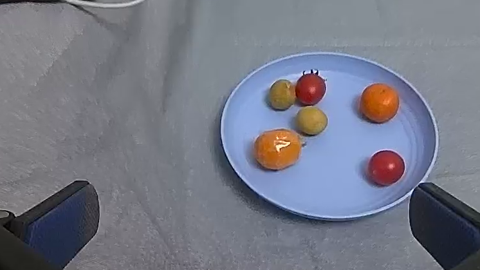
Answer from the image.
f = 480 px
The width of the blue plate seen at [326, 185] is 19.9 cm.
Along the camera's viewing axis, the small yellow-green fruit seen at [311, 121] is 44.5 cm out.
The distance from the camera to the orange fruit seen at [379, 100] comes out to 45.0 cm.
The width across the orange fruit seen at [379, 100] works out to 3.9 cm.
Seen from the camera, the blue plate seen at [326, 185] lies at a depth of 40.9 cm.
